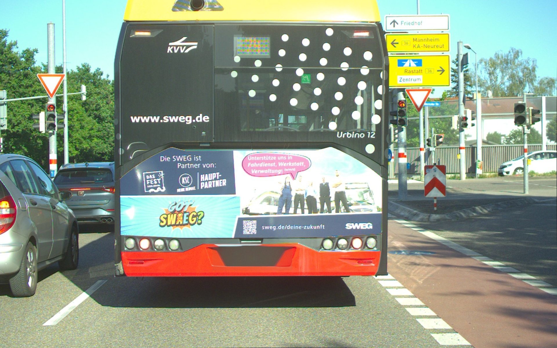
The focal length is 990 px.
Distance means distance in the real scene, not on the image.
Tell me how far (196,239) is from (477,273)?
17.3 ft

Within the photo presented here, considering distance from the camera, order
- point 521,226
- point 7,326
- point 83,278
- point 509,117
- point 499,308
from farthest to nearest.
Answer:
point 509,117 → point 521,226 → point 83,278 → point 499,308 → point 7,326

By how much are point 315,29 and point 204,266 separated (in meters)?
2.37

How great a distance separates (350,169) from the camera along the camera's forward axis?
9.06 meters

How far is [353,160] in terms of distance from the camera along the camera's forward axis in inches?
360

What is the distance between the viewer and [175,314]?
376 inches

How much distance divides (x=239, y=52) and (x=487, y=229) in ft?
41.2

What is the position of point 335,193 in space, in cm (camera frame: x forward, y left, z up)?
(904, -54, -21)

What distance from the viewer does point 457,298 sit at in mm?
10693

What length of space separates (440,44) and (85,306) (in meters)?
22.3

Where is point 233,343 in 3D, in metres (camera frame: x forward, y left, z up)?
(8.03, 0.35, -1.39)

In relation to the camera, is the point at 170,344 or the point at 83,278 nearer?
the point at 170,344

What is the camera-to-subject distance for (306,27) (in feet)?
29.6

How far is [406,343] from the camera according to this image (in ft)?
26.9

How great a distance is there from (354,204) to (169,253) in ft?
5.73

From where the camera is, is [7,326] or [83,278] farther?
[83,278]

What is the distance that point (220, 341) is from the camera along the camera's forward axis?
8.20 m

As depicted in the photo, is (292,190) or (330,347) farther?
(292,190)

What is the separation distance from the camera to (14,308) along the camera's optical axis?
10117 millimetres

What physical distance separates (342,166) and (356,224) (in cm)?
55

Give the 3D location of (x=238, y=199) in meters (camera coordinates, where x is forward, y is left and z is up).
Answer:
(9.04, 0.35, -0.26)

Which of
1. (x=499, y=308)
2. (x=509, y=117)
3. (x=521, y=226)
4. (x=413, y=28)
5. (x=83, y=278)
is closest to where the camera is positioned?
(x=499, y=308)

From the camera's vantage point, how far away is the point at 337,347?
7983mm
